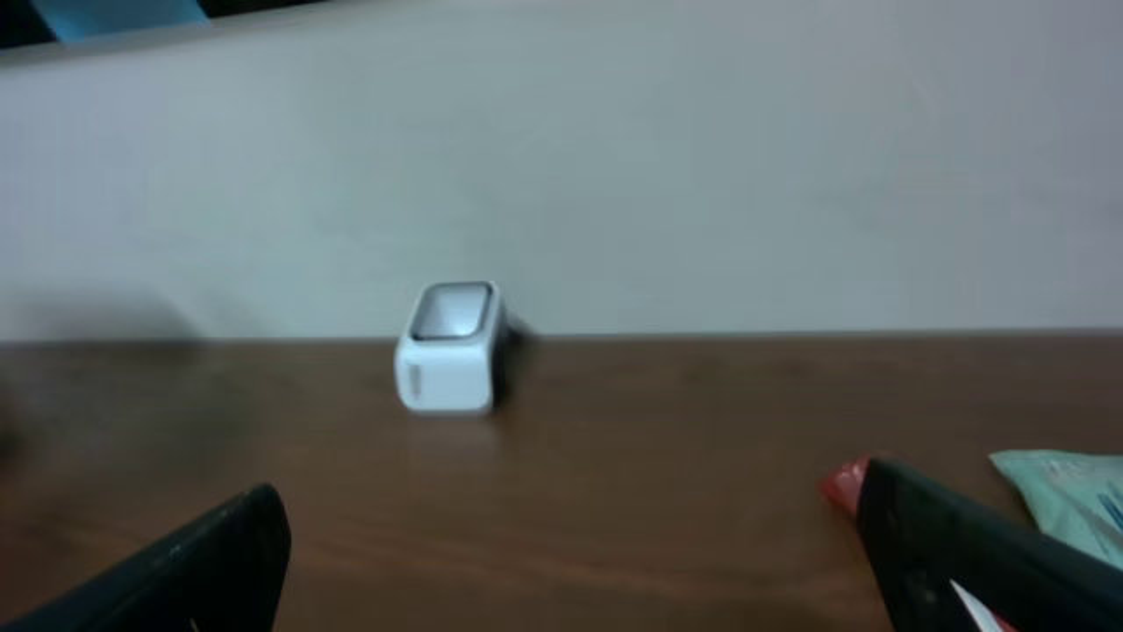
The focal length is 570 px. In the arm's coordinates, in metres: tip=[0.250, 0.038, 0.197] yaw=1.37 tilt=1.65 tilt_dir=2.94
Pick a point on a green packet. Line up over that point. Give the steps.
Green packet: at (1065, 481)
Going straight down, the gripper lands: below the picture
Error right in the picture ≈ 0.303 m
Error up in the picture ≈ 0.225 m
Picture right, in the arm's axes = (cos(yaw), sin(yaw)) = (cos(1.37), sin(1.37)) = (0.199, 0.980)
Picture up, in the arm's axes = (-sin(yaw), cos(yaw)) = (-0.980, 0.199)
Move = error right × picture right + error up × picture up = 0.303 × (0.199, 0.980) + 0.225 × (-0.980, 0.199) = (-0.160, 0.342) m
Goal = tip + move = (0.250, 0.038) + (-0.160, 0.342) = (0.090, 0.380) m
Distance to move = √((-0.160)² + 0.342²) = 0.378 m
Lined up to begin with (within 0.02 m)? 0.378 ≥ 0.02, so no
